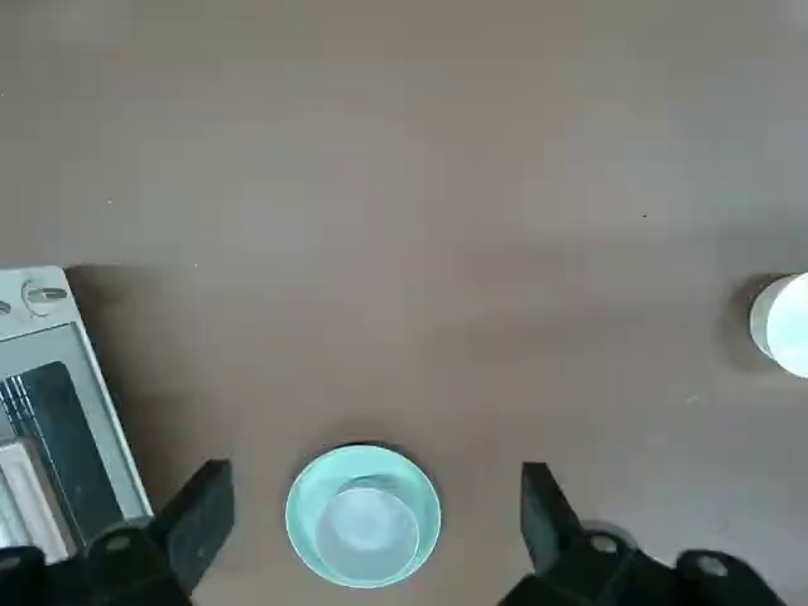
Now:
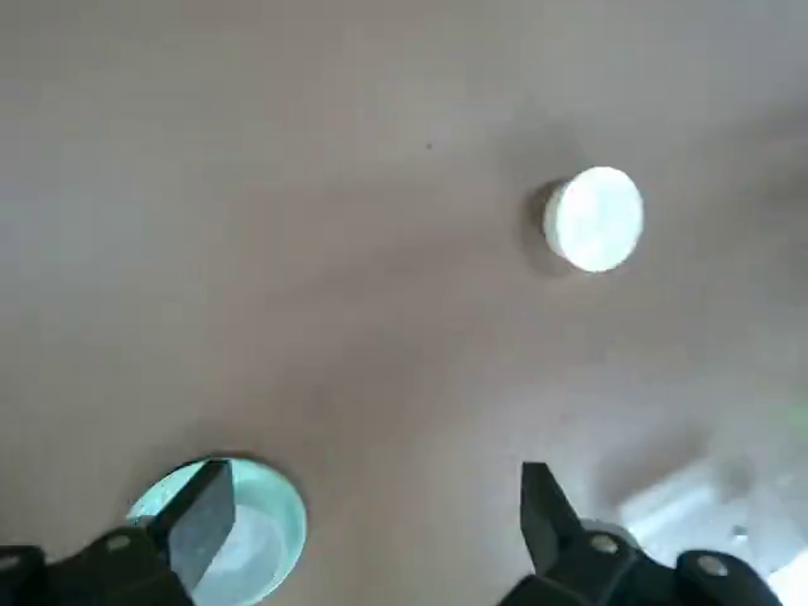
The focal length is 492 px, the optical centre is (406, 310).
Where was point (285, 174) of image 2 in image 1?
[508, 218]
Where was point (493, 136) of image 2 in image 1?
[715, 219]
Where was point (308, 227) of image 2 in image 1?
[515, 267]
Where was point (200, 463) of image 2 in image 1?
[368, 444]
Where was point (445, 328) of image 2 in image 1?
[617, 392]
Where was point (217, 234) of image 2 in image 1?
[438, 255]
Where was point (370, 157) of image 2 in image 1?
[587, 217]
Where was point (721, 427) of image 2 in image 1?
out of view
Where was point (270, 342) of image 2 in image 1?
[455, 358]
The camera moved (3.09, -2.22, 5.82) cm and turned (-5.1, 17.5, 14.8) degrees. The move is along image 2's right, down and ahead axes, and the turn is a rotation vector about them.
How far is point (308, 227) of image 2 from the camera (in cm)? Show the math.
Same point in image 1: (515, 267)
Lens distortion: small
Without the rotation = (515, 267) rotated by (5.1, -17.5, -14.8) degrees = (345, 217)
Shift in x = 345 - 308 = 37 px
Pixels from centre = 345 - 406 = -61 px
Depth = (focal length × move right - pixels from centre × move ahead) / shift = (492 × 3.09 - (-61) × 5.82) / 37 = (1520.28 - (-355.02)) / 37 = 1875.3 / 37 = 50.7 cm
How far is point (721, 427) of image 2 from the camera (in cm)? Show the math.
Same point in image 1: out of view, so can't triangulate
Estimated depth ≈ 76.8 cm
